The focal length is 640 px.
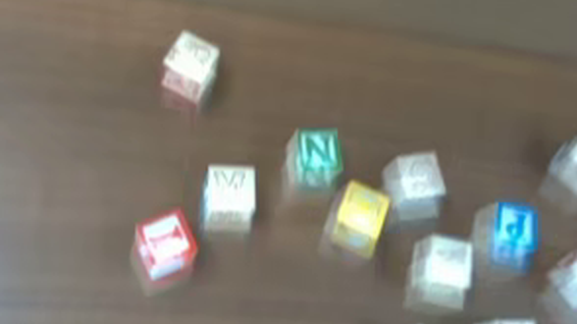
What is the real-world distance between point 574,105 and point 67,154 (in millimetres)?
400

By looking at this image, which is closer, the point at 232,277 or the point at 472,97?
the point at 232,277

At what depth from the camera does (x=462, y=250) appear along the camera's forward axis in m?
0.428

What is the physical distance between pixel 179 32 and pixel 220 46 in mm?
33

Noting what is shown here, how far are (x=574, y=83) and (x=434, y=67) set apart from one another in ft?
0.405

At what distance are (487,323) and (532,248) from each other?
0.195ft

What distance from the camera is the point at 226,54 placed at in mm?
477

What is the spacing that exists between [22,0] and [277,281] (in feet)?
0.903

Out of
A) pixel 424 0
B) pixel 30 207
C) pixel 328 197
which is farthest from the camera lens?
pixel 424 0

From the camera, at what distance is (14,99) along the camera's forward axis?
16.76 inches

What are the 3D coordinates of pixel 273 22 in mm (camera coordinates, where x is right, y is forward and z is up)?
(-12, 498, 109)

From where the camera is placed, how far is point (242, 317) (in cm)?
40.9

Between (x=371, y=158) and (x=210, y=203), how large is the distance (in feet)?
0.444

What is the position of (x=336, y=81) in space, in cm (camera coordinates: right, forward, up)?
(3.6, 49.0, 6.2)

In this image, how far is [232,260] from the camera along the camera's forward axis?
0.421 metres

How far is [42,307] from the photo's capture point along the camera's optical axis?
382 mm

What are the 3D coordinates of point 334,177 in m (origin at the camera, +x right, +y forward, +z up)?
(0.031, 0.441, -0.010)

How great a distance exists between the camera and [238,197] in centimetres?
40.5

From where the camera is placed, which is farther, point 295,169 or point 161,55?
point 161,55

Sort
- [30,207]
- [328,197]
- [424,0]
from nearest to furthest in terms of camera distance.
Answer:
[30,207] < [328,197] < [424,0]

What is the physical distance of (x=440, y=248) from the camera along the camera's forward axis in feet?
1.396

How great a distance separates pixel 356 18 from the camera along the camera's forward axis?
0.506 meters
